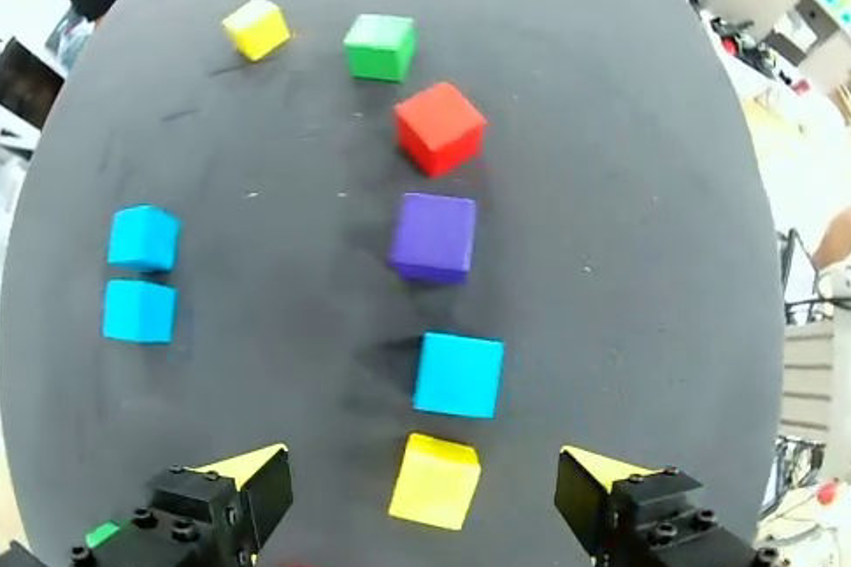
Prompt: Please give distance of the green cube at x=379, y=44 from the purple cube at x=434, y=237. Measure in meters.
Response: 0.113 m

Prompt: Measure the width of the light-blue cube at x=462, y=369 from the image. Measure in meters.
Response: 0.031 m

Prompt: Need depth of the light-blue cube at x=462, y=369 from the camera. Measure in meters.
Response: 0.137 m

